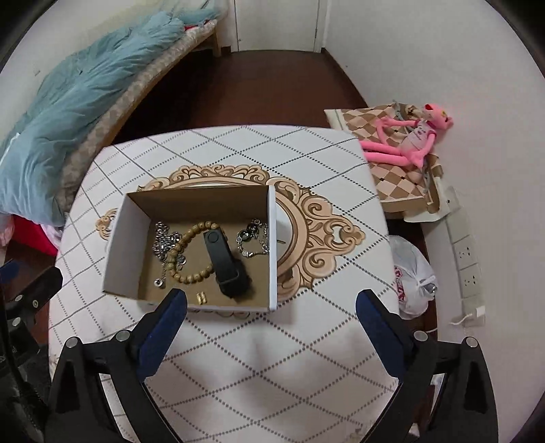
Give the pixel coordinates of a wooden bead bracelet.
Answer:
(191, 252)

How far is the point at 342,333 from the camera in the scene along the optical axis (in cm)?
21.2

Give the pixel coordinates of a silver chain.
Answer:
(165,240)

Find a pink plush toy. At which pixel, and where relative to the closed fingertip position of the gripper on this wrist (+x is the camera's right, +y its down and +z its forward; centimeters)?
(409, 140), offset (46.5, -34.5, 41.8)

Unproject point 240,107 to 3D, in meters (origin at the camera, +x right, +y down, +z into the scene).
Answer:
(-0.182, -0.742, 1.088)

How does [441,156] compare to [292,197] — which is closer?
[292,197]

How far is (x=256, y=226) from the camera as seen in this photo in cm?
26.3

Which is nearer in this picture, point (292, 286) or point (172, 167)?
point (292, 286)

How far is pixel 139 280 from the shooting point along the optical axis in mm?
231

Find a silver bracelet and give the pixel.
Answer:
(252,237)

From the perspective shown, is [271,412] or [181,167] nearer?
[271,412]

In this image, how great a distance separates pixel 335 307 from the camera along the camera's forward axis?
0.740ft

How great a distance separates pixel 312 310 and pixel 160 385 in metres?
0.21

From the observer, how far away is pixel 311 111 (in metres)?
1.07

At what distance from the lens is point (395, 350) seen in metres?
0.07

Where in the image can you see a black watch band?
[227,264]

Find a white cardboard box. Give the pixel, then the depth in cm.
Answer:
(121, 245), 19.8 cm

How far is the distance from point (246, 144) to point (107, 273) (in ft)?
0.92

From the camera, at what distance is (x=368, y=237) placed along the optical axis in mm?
261

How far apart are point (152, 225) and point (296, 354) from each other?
0.25 m

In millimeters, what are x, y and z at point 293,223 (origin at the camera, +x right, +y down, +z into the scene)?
(29, -11, 269)

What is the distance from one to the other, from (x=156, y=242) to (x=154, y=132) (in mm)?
1109

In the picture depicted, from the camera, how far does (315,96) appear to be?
45.51 inches
